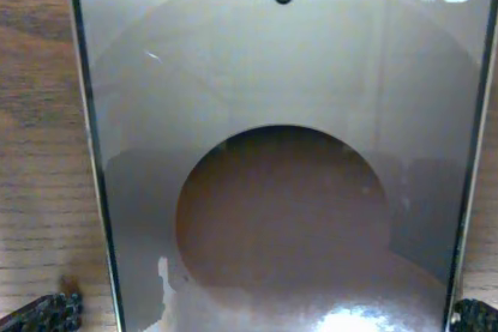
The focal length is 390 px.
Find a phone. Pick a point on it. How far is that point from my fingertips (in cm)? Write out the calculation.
Where the fingertips would meet: pixel (270, 322), depth: about 9.5 cm
Phone: pixel (286, 83), depth: about 7.3 cm
Forward = object depth - fingertip depth = 7.3 - 9.5 = -2.2 cm
Right of the fingertips: about 0.3 cm
Down from the fingertips: about -5.3 cm
Total distance = sqrt(forward^2 + right^2 + down^2) = sqrt((-2.2)^2 + 0.3^2 + (-5.3)^2) = 5.7 cm
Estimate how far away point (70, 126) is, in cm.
8.4
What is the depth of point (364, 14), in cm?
6.9
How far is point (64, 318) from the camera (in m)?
0.09
